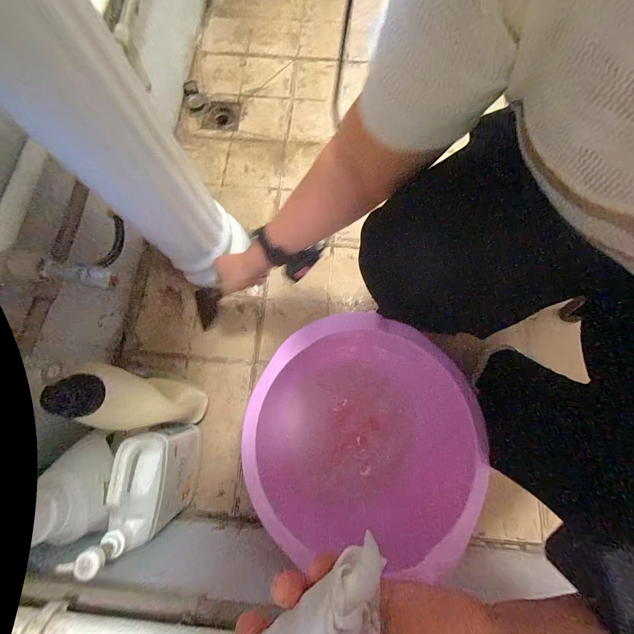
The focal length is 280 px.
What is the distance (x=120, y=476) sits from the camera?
359 mm

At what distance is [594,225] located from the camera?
0.173 metres

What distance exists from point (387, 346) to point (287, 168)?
20.63 inches

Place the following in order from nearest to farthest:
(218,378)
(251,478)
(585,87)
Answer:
(585,87)
(251,478)
(218,378)

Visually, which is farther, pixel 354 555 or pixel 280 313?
pixel 280 313

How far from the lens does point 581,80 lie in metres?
0.132

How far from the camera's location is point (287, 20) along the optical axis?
2.728 feet

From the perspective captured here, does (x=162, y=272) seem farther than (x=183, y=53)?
No

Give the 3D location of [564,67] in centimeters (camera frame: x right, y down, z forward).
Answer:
(11.6, -11.7, 13.3)

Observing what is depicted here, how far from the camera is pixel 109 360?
55.3cm

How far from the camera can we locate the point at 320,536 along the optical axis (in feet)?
1.317

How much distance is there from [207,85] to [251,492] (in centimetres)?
98.6

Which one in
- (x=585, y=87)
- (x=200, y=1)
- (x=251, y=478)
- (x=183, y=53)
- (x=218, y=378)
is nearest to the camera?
(x=585, y=87)

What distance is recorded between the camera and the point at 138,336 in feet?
2.012

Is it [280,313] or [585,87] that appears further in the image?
[280,313]

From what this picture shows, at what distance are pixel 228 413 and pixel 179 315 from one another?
0.801 ft

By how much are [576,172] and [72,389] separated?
0.542m

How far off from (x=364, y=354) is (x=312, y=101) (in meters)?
0.708

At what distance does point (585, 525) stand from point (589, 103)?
0.300 m

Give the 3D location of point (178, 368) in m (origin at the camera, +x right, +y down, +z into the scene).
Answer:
(-0.290, 0.108, 0.593)

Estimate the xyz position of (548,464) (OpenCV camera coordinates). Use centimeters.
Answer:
(23.9, 15.3, 29.3)

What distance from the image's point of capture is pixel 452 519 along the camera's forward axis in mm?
407

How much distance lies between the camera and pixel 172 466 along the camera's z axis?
0.447 metres
